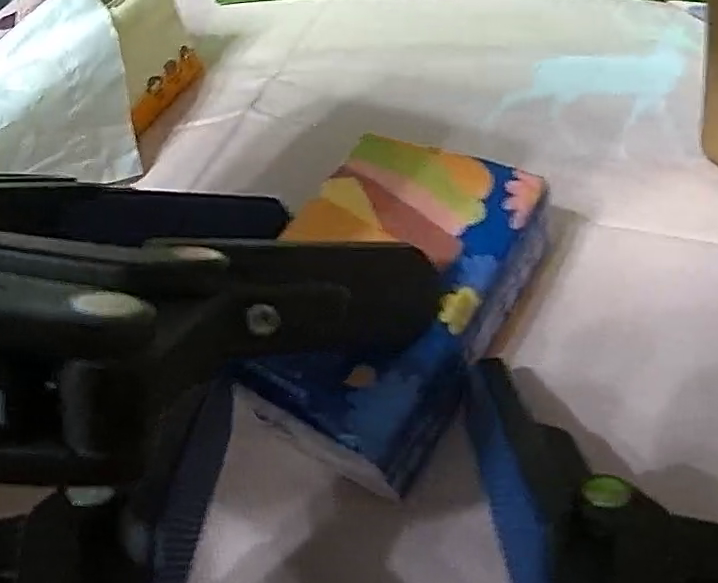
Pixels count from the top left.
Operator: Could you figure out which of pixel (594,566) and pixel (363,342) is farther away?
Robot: pixel (363,342)
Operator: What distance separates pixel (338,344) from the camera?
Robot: 11 centimeters
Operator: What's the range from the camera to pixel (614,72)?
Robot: 18 centimeters
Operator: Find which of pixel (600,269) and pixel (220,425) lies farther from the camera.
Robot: pixel (600,269)
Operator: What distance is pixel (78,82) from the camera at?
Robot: 20 centimeters
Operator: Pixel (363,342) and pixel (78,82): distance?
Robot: 16 centimeters
